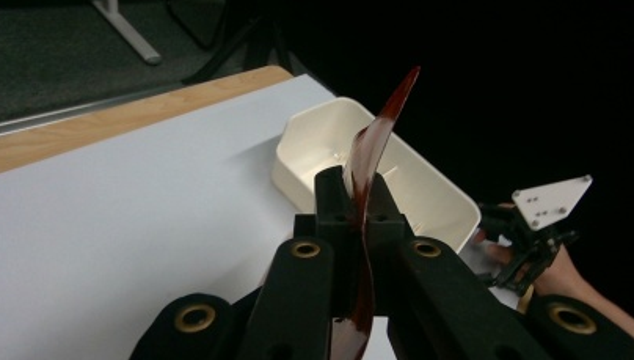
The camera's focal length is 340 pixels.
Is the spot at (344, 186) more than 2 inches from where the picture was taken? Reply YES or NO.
YES
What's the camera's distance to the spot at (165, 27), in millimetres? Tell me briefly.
The depth of the spot at (165, 27) is 1700 millimetres.
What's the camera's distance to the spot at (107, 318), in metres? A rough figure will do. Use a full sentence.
The spot at (107, 318) has a depth from the camera of 0.28 metres.
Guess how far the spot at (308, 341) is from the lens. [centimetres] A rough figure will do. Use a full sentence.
In camera coordinates, the spot at (308, 341) has a depth of 5 centimetres.
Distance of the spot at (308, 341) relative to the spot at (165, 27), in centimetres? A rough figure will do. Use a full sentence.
The direct distance between the spot at (165, 27) and the spot at (308, 341) works out to 198 centimetres.
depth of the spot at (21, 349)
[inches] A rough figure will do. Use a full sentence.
From the viewpoint of this photo, the spot at (21, 349) is 10 inches away.
